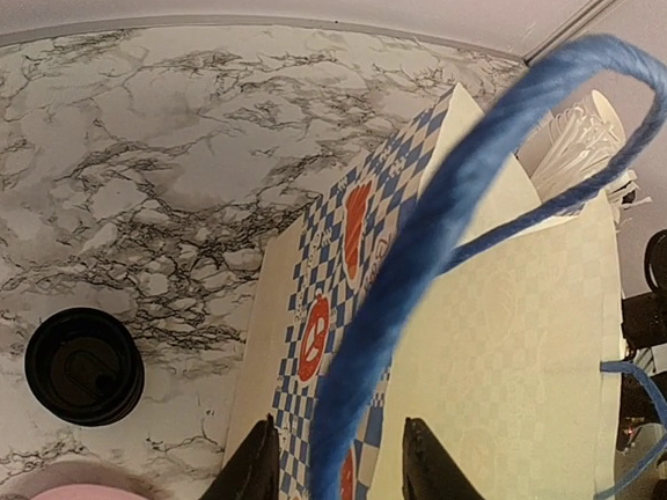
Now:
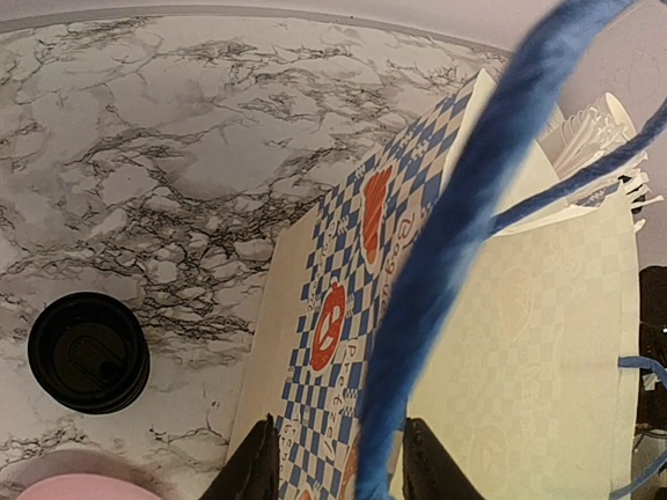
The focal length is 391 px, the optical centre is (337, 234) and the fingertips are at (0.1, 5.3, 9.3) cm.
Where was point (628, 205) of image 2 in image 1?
[610, 208]
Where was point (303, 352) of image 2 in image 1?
[292, 362]
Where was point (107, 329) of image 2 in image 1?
[101, 343]
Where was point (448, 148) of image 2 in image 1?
[423, 169]
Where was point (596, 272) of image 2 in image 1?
[578, 277]
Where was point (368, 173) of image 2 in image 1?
[350, 185]
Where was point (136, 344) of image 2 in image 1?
[129, 356]
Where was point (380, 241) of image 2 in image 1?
[360, 257]
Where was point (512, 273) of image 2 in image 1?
[497, 278]
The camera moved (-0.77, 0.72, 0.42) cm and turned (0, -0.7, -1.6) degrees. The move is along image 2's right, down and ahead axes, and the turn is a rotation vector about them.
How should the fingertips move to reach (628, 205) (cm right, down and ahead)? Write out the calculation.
In image 1: (610, 208)
Lens distortion: too large to triangulate
Depth by eye ~ 18.1 cm
Right of the camera ~ 16.7 cm
Down from the camera ~ -1.7 cm
Offset = (right, down, depth) - fingertips = (16.7, -1.7, 18.1) - (0.1, 5.3, 9.3) = (16.6, -7.0, 8.8) cm
Between the fingers? no
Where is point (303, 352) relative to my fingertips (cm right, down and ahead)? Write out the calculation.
In image 1: (292, 362)
Lens distortion: too large to triangulate
Depth by eye ~ 20.9 cm
Right of the camera ~ -1.8 cm
Down from the camera ~ 6.5 cm
Offset = (right, down, depth) - fingertips = (-1.8, 6.5, 20.9) - (0.1, 5.3, 9.3) = (-1.9, 1.2, 11.6) cm
Between the fingers? no
